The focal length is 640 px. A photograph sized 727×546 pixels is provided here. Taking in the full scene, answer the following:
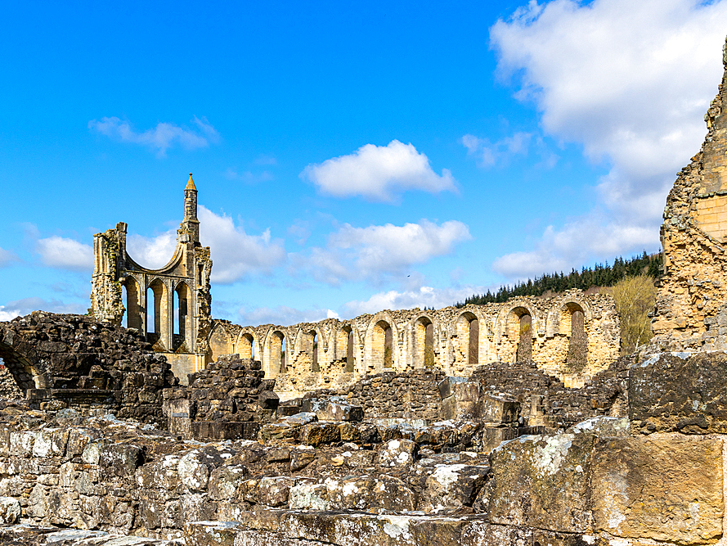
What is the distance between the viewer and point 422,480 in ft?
9.64

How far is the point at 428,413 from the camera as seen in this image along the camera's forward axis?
13.4 meters

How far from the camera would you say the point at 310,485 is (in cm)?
318

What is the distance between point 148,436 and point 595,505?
156 inches

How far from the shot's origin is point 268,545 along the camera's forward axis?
9.08 ft

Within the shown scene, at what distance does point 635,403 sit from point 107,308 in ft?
108

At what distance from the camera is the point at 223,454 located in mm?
4174

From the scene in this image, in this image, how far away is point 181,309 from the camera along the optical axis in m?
37.8

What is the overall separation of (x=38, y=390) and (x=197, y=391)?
259cm

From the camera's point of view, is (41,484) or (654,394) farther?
(41,484)

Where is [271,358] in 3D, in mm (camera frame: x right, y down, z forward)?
(-4955, 4561, 34598)

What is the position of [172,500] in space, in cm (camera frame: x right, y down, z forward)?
(-118, 140, 399)

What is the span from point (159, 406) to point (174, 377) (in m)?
0.59

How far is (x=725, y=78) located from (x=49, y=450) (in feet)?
44.8

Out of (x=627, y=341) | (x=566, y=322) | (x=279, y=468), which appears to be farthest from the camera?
(x=627, y=341)

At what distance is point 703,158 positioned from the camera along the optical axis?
43.4ft

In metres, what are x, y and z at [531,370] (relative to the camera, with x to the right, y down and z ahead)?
(4.37, 2.52, 16.67)

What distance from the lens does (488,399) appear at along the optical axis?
34.5 feet

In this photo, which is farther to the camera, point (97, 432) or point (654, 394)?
point (97, 432)

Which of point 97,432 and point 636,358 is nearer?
point 97,432

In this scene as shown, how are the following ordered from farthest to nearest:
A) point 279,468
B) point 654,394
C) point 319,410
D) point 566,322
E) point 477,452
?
1. point 566,322
2. point 319,410
3. point 477,452
4. point 279,468
5. point 654,394

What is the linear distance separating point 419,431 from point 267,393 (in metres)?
6.03

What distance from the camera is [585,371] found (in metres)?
22.1
